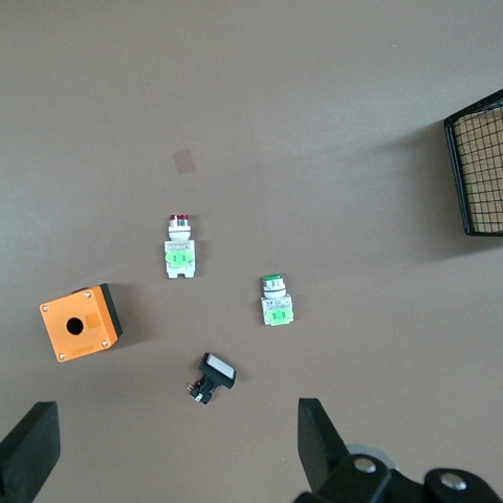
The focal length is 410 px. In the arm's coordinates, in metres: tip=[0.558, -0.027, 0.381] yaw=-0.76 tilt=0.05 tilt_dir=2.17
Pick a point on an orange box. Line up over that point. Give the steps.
Orange box: at (81, 320)
Going straight down, the gripper lands at: (214, 280)
Offset right in the picture ≈ -0.163 m
Offset up in the picture ≈ -0.039 m
Picture right, in the arm's axes = (cos(yaw), sin(yaw)) = (cos(-0.76), sin(-0.76)) = (0.725, -0.689)
Picture up, in the arm's axes = (-sin(yaw), cos(yaw)) = (0.689, 0.725)
Move = offset right × picture right + offset up × picture up = -0.163 × (0.725, -0.689) + (-0.039) × (0.689, 0.725) = (-0.145, 0.084) m
Goal = tip + move = (0.558, -0.027) + (-0.145, 0.084) = (0.413, 0.057) m
Length of the move = √((-0.145)² + 0.084²) = 0.168 m
Lined up before the move (within 0.02 m)? 0.168 ≥ 0.02, so no
